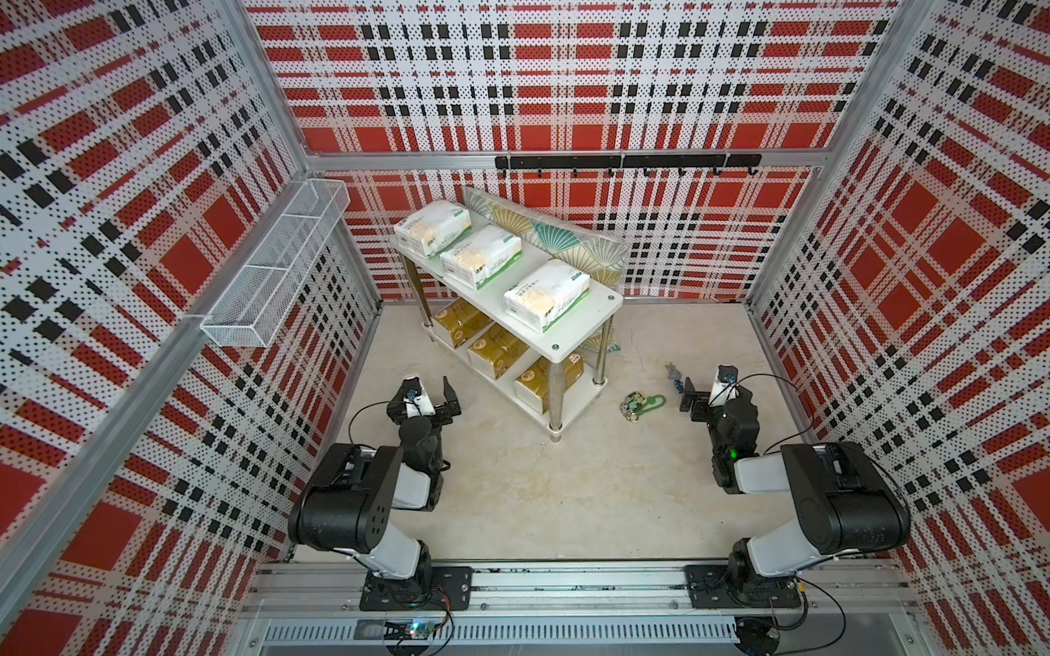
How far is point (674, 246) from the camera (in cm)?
115.1
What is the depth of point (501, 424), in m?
0.974
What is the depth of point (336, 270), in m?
1.089
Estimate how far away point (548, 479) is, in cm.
88.8
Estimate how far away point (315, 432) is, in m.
0.973
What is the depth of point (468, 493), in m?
0.882
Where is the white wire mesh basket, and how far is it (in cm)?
(249, 315), 69.3 cm
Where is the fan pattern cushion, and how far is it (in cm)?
(605, 255), 80.8 cm
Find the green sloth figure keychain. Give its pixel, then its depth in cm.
(635, 404), 98.9 cm
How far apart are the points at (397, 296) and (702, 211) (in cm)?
93.5
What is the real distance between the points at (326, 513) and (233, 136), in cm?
70.3
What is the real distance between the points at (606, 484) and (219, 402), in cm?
75.1
